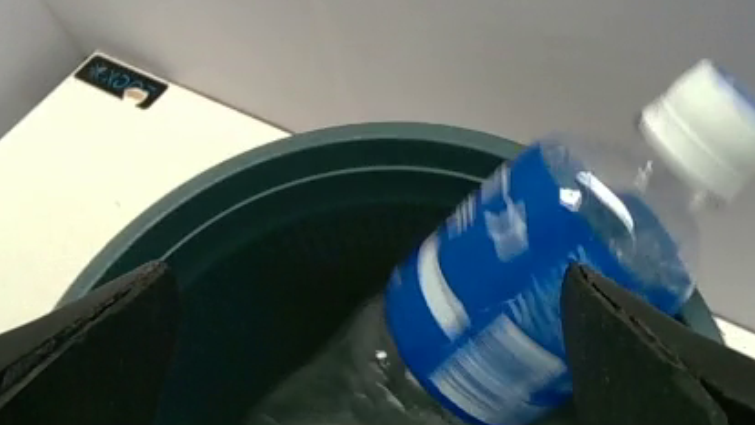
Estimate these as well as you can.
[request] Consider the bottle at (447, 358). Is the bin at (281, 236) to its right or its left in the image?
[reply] Left.
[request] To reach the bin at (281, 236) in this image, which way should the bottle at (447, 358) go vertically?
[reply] Up.
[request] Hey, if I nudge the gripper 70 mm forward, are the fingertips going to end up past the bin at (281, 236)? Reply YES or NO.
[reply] NO.
